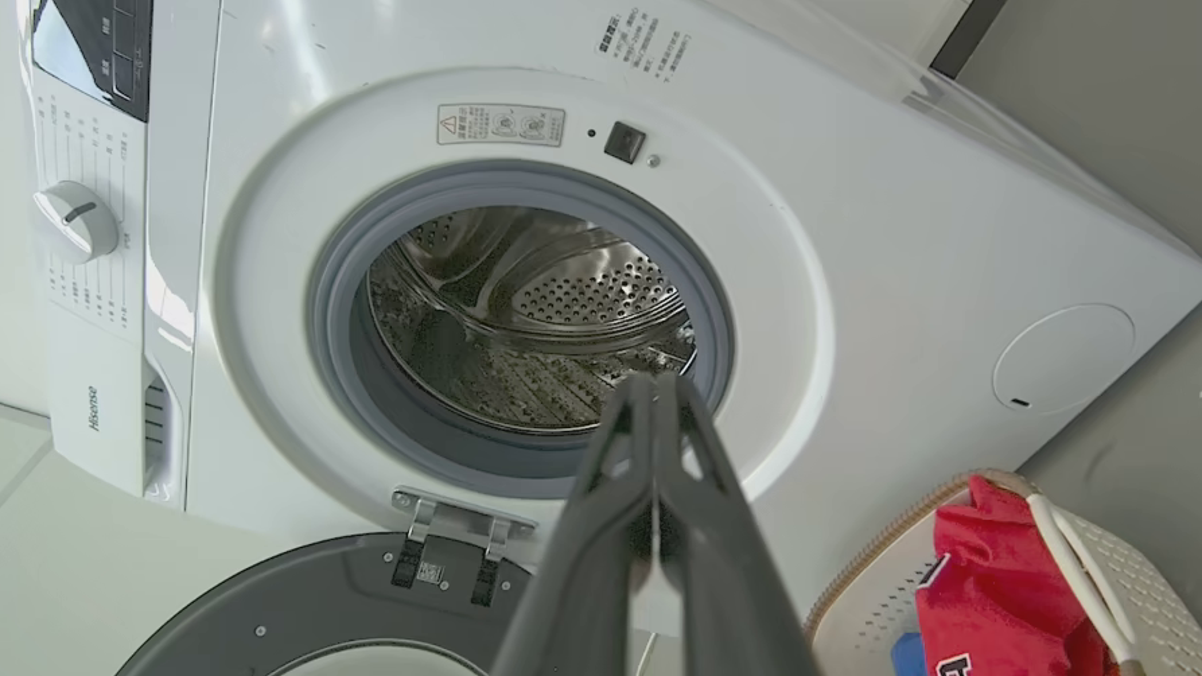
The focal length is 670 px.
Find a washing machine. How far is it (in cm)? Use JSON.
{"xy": [473, 163], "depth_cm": 44.5}
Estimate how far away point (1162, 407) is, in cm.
53.6
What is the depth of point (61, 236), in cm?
45.4
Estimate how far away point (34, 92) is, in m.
0.411
